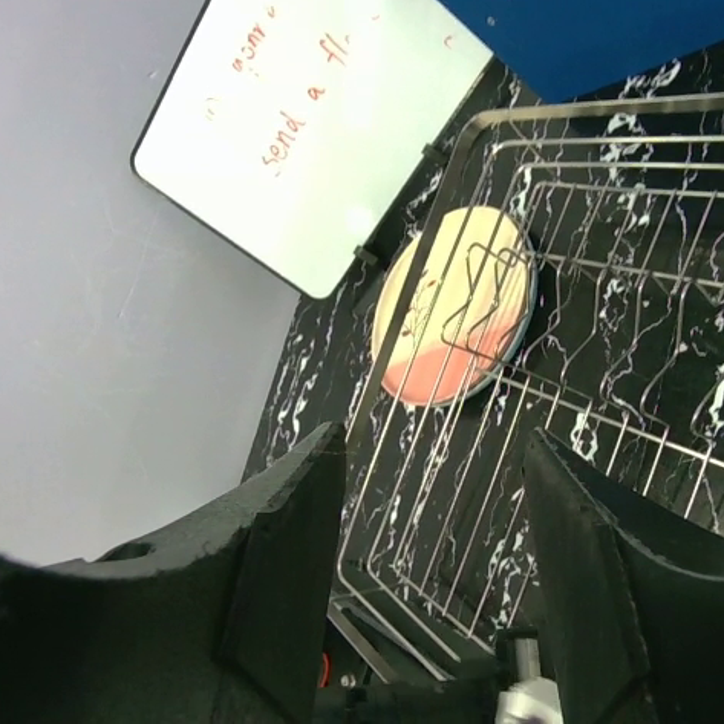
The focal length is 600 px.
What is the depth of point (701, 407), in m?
0.397
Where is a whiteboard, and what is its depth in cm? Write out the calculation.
Pixel: (305, 97)
Endpoints: (194, 26), (411, 173)
Size in the image = sqrt((411 - 194)**2 + (173 - 26)**2) = 262 px
Real size ~ 28.9 cm
Distance from the camera = focal length * real size / size in the image = 600 * 28.9 / 262 = 66.2 cm
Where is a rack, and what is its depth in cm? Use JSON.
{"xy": [717, 250], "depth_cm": 42.3}
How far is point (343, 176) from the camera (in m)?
0.715
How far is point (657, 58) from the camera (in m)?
0.506
